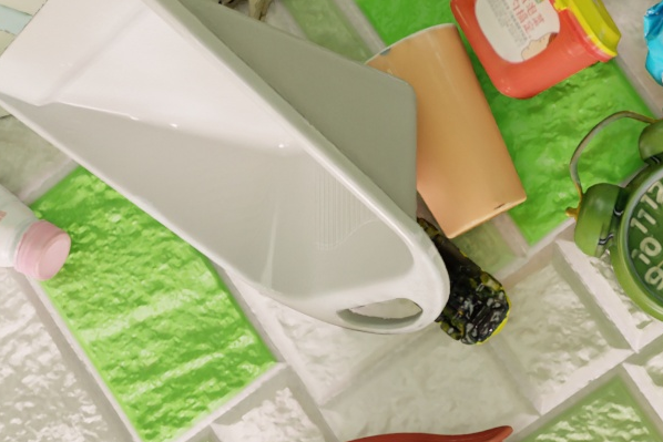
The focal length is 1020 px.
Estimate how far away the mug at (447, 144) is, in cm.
66.0
